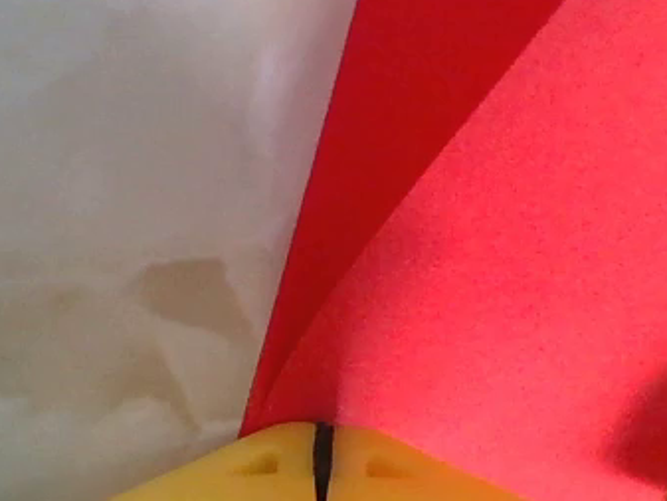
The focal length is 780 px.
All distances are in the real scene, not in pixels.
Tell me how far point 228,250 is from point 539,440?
6.2 cm

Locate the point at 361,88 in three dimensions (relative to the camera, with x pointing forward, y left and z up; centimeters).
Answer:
(7.9, -0.3, 1.7)

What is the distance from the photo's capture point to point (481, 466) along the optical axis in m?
0.112

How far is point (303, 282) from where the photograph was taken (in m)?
0.086

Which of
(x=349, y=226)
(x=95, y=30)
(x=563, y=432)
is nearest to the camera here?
(x=95, y=30)

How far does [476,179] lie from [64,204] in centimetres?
4.6

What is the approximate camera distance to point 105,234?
7.1 centimetres

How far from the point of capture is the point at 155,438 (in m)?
0.083

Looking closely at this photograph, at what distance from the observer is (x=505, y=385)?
107 mm

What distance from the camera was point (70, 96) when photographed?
0.211 ft

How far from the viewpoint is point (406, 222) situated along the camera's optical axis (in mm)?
88

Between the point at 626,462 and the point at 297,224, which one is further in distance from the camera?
the point at 626,462

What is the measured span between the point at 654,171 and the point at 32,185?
0.257 ft

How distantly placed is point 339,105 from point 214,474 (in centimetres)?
3.9

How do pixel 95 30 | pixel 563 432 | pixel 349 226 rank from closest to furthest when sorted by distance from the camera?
pixel 95 30 → pixel 349 226 → pixel 563 432

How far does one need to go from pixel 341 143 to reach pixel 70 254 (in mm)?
29

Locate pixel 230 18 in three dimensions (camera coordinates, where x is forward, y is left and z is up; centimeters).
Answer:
(6.9, 0.9, 2.1)

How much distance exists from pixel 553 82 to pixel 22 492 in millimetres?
72

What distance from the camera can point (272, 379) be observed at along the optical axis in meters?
0.089

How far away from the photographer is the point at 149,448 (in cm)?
8.4

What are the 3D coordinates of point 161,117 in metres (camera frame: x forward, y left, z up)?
(0.069, 0.016, 0.012)

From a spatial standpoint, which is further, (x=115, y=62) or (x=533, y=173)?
(x=533, y=173)

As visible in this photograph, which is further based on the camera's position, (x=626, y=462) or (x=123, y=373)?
(x=626, y=462)
